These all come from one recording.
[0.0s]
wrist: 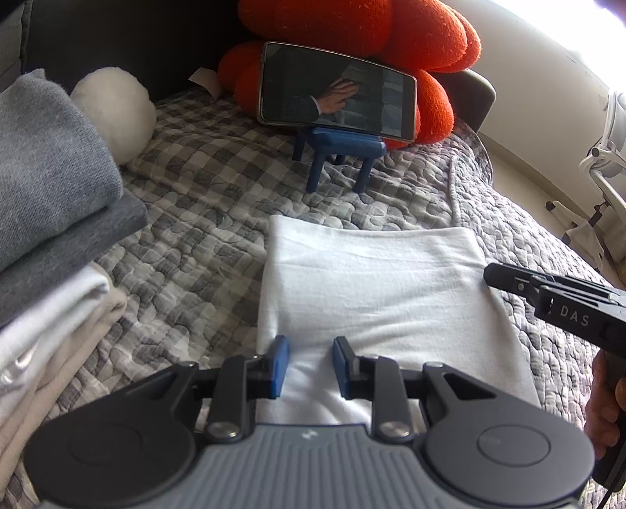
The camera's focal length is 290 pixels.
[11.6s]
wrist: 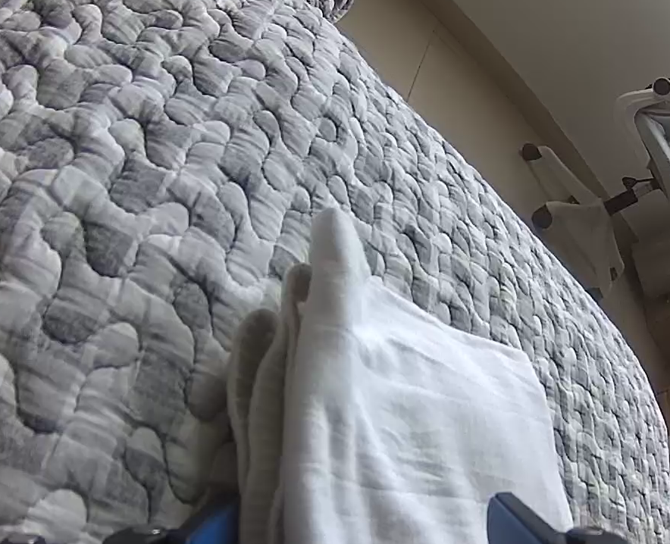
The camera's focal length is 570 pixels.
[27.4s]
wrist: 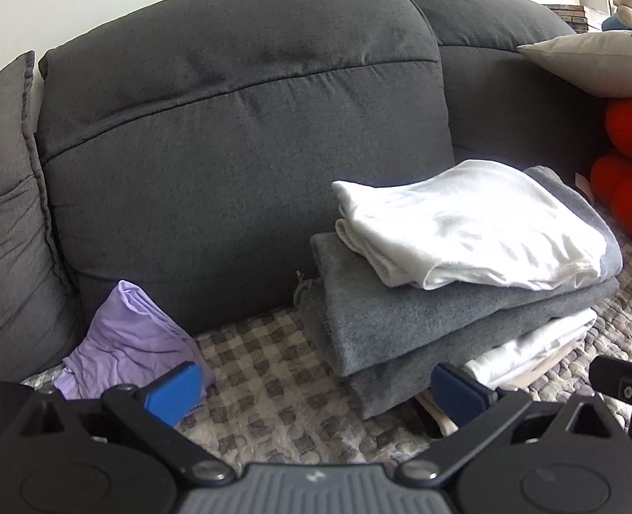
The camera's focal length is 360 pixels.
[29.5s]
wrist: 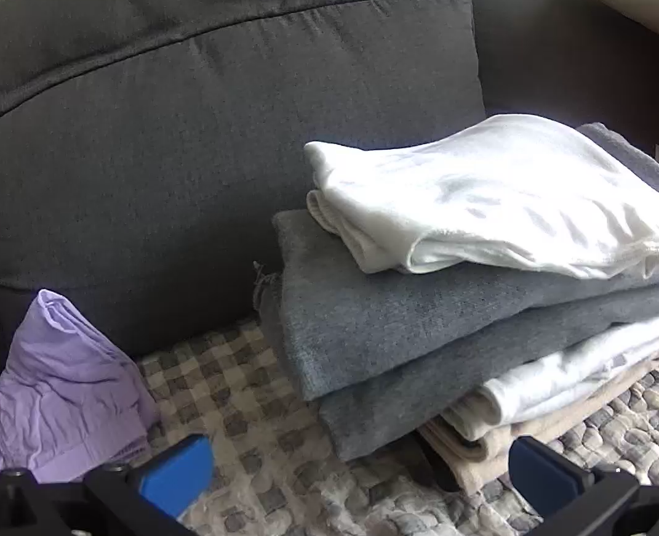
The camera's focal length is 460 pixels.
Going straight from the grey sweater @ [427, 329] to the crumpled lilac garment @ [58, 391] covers 33 cm.
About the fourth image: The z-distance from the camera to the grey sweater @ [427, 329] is 21 cm.
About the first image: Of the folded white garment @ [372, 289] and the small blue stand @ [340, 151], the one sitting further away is the small blue stand.
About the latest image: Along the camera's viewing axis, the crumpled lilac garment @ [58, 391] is 35 cm out.
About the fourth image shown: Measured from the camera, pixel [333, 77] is 41 cm away.
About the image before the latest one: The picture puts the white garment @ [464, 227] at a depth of 23 cm.
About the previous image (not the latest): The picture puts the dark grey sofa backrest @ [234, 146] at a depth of 42 cm.
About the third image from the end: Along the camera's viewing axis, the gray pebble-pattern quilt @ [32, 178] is 16 cm out.
